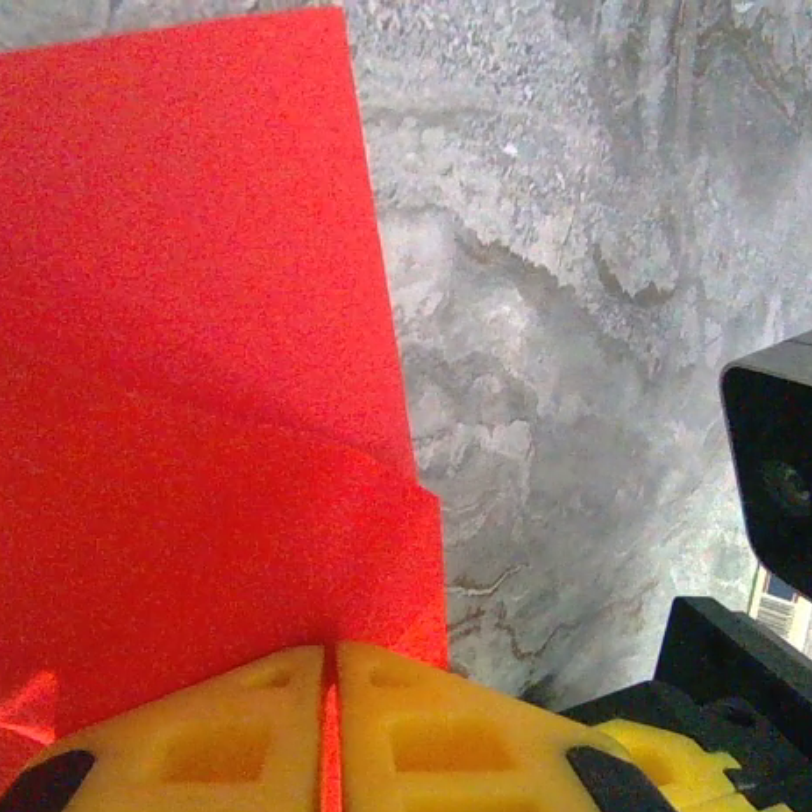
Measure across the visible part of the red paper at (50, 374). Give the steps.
True span ~ 6.1 cm
Endpoints: (3, 56), (101, 716)
Apparent span = sqrt((101 - 3)**2 + (716 - 56)**2) = 667 px
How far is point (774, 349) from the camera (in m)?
0.108
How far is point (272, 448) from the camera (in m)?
0.077
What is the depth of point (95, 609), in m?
0.067
